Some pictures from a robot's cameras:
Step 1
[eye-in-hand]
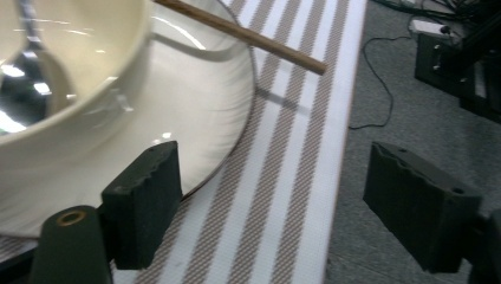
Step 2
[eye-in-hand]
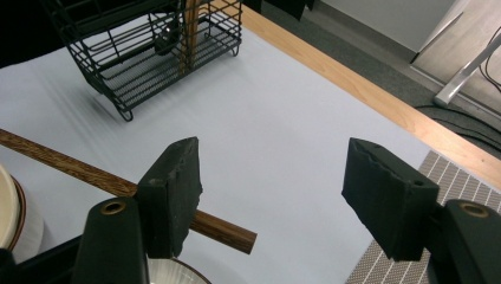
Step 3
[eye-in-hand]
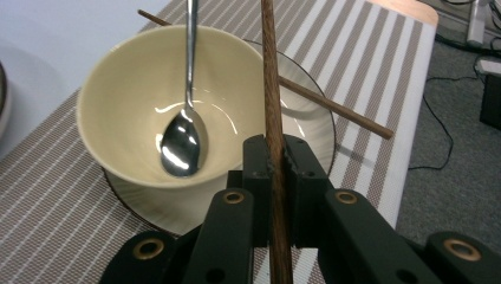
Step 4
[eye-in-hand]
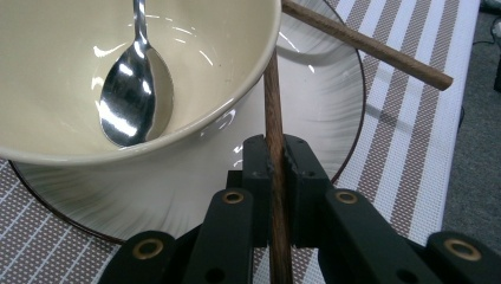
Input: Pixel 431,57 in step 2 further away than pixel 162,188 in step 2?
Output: yes
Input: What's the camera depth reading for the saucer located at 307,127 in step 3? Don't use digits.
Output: two hundred twenty-four millimetres
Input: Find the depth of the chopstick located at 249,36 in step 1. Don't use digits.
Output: one hundred fifty-nine millimetres
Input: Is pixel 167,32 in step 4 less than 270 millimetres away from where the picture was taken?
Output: yes
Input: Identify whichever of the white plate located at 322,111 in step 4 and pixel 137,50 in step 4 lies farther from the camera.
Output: the white plate located at 322,111 in step 4
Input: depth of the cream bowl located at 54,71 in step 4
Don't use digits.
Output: one hundred twenty-four millimetres
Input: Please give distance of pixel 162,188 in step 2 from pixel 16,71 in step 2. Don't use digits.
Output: four hundred fourteen millimetres
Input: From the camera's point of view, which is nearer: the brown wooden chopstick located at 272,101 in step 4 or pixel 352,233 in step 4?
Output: pixel 352,233 in step 4
